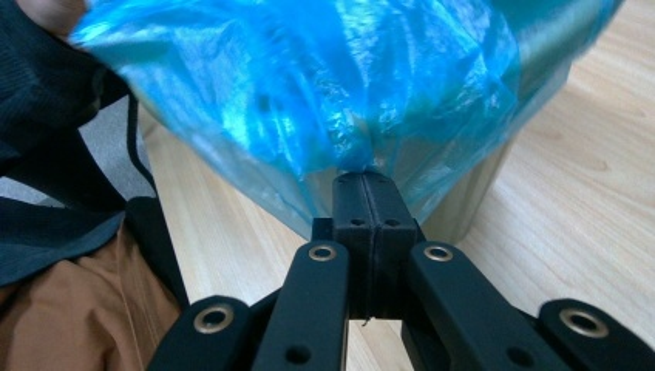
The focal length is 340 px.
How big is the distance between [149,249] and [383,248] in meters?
0.366

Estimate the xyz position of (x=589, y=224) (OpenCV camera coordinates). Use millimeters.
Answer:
(194, 29, 246)

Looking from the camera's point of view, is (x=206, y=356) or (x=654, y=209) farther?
(x=654, y=209)

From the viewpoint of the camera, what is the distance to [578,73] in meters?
0.320

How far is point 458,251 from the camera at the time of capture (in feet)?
0.235

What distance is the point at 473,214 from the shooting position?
23.5cm

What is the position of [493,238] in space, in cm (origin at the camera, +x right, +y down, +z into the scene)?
(12.9, 4.2, 25.9)

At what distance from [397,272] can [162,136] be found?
439 millimetres

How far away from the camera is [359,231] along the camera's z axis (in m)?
0.077

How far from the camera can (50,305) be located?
1.047 ft

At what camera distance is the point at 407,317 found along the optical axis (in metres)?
0.078

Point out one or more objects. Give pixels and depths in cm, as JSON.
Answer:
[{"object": "bag", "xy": [363, 155], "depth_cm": 11.2}]

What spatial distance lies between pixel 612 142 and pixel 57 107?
1.677ft

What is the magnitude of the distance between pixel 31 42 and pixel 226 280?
263mm

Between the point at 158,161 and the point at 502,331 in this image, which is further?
the point at 158,161

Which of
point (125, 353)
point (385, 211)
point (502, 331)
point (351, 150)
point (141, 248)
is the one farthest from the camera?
point (141, 248)

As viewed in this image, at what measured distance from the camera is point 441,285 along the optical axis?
0.201 ft

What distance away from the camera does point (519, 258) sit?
24.6 centimetres
